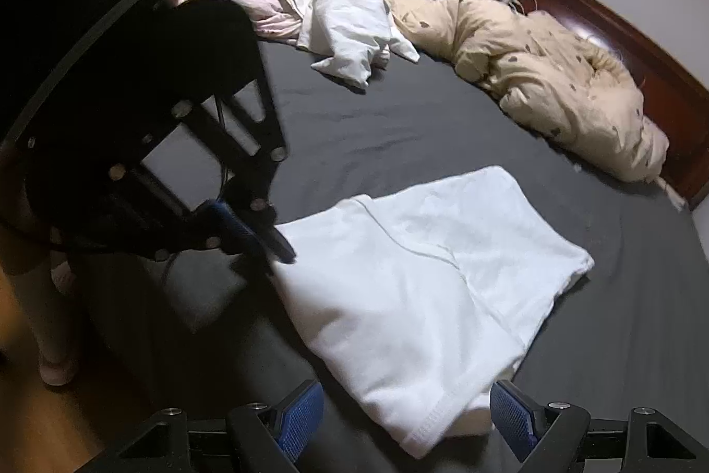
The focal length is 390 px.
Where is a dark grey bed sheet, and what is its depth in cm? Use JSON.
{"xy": [643, 332], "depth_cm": 44.7}
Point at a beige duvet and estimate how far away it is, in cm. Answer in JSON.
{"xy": [559, 84], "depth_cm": 73.9}
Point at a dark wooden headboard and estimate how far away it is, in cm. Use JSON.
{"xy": [701, 129], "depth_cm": 140.0}
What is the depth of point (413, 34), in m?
0.78
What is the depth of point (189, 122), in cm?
13.2
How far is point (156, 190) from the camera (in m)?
0.15
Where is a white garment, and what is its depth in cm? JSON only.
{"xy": [423, 292], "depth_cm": 24.6}
